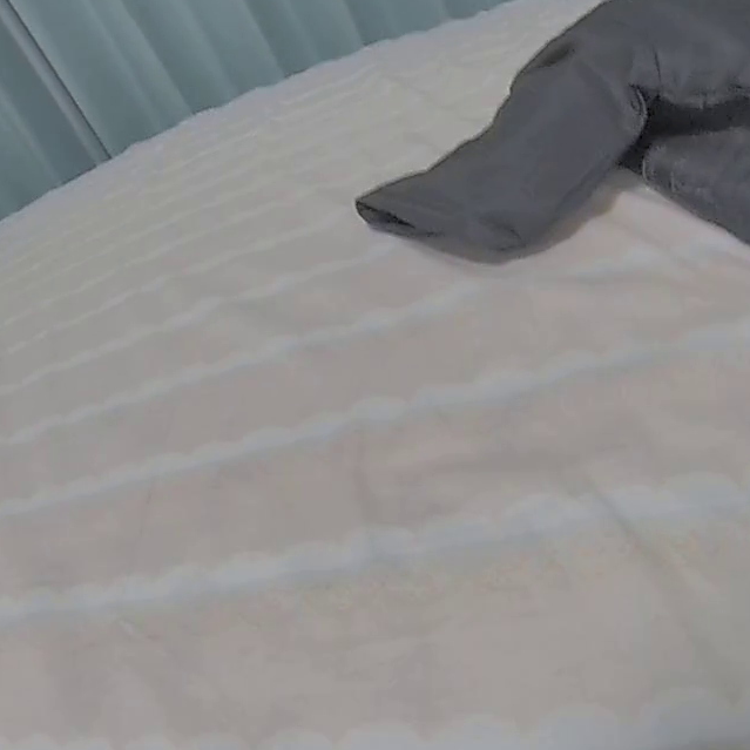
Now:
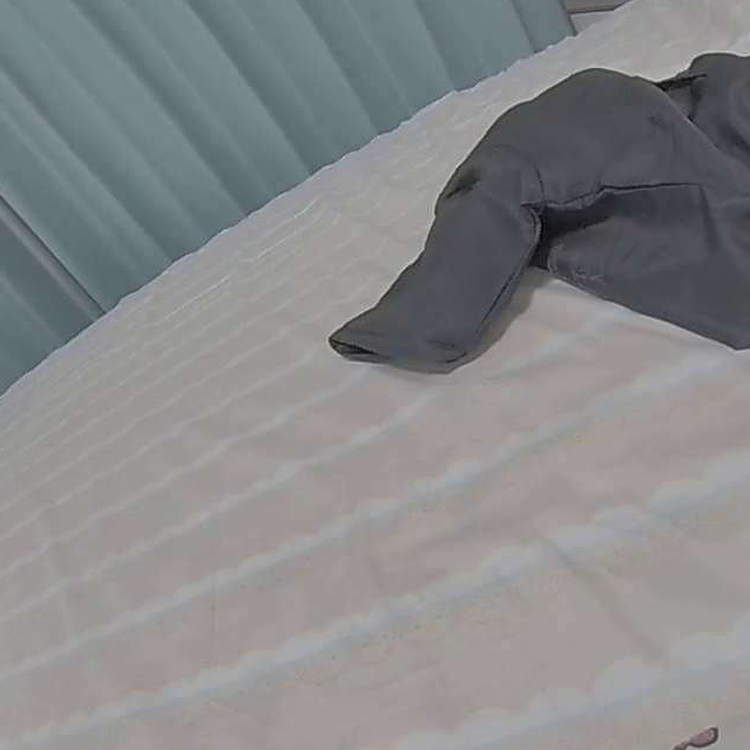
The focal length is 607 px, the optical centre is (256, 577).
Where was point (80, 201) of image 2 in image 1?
[106, 35]
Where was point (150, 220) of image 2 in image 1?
[180, 68]
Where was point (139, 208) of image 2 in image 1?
[170, 54]
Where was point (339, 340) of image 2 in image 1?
[369, 204]
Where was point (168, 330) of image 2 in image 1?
[173, 179]
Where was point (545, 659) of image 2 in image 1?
[577, 660]
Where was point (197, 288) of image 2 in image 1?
[216, 140]
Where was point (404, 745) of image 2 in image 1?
[360, 738]
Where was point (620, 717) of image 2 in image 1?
out of view
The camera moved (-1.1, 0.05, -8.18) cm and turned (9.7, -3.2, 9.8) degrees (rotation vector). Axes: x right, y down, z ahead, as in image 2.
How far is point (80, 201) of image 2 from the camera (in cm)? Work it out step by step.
Same point in image 1: (106, 35)
Lens distortion: too large to triangulate
Estimated depth ≈ 121.0 cm
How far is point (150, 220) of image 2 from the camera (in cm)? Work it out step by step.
Same point in image 1: (180, 68)
Lens distortion: too large to triangulate
Estimated depth ≈ 125.5 cm
